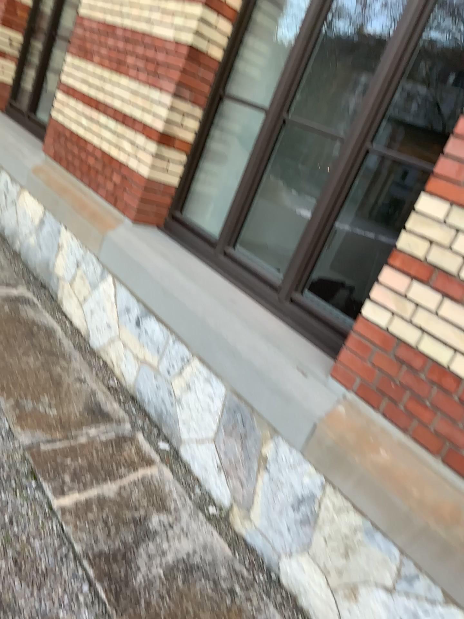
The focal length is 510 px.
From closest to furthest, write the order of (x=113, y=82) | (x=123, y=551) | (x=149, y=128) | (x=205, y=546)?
(x=123, y=551), (x=205, y=546), (x=149, y=128), (x=113, y=82)

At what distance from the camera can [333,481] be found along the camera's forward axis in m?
1.94

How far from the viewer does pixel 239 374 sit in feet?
7.67

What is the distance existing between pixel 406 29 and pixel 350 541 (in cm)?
208

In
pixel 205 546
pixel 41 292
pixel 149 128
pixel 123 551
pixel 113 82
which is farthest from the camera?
pixel 41 292

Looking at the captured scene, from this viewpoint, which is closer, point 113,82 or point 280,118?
point 280,118

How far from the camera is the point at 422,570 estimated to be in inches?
66.0

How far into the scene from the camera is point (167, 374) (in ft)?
8.92

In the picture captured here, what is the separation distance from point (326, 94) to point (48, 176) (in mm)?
2525

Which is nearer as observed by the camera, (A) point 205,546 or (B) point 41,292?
(A) point 205,546

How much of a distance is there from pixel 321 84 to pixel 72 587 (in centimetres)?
430

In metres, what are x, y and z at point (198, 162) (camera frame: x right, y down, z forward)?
(-0.22, -0.92, 3.36)

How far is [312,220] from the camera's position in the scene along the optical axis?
250cm

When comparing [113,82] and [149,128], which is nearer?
[149,128]

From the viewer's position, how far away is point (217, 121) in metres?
3.32

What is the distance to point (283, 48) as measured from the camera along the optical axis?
10.9 feet

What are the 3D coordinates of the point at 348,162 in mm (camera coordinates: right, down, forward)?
(539, -650, 2373)

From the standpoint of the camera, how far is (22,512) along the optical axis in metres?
1.98

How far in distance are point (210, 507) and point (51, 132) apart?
326cm

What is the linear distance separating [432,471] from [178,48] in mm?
2589

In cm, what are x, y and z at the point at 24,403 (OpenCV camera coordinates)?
(-101, 49, 252)

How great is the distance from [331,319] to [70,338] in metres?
1.73

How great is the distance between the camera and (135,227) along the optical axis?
3258 millimetres
